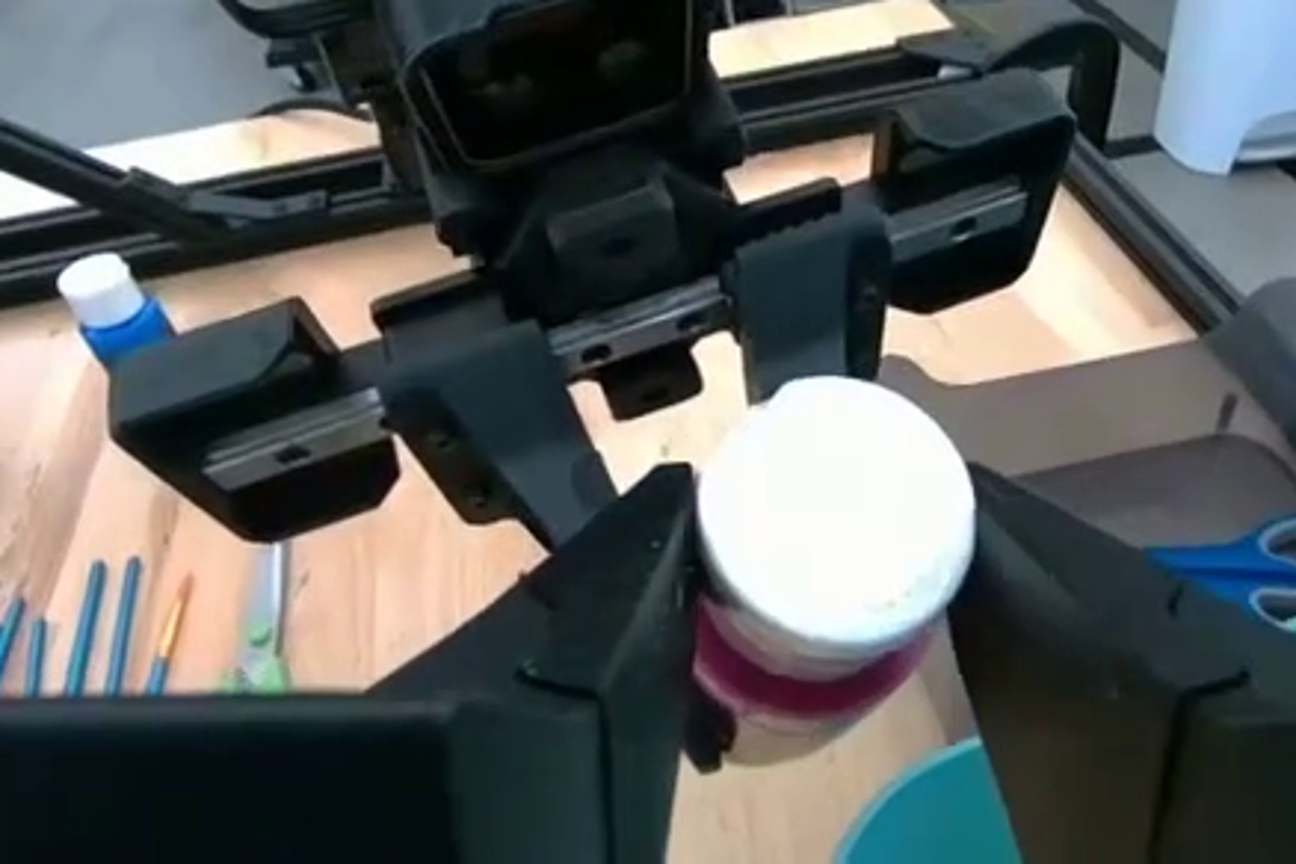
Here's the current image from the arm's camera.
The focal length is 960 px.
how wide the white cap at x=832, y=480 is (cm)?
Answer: 2.7 cm.
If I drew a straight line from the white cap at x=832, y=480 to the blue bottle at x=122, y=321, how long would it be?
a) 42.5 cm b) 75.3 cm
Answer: a)
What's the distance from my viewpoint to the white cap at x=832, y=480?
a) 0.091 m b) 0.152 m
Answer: a)
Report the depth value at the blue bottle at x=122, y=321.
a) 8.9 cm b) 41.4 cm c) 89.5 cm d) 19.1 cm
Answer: b)
